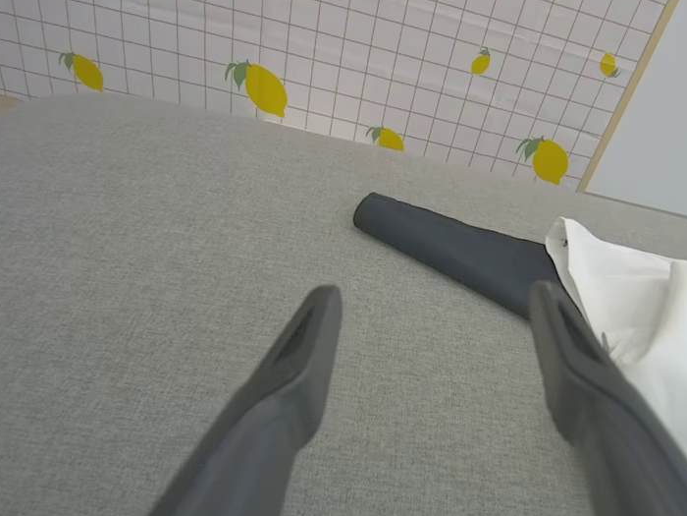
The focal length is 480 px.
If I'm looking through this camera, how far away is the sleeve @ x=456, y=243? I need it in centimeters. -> 30.8 centimeters
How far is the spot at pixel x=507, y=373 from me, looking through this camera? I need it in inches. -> 9.7 inches
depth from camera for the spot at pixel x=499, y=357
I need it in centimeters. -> 25.6 centimeters
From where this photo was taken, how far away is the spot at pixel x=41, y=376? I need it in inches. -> 8.7 inches
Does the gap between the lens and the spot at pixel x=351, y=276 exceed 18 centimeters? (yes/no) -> yes
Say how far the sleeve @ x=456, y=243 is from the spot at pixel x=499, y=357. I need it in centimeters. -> 8.4 centimeters
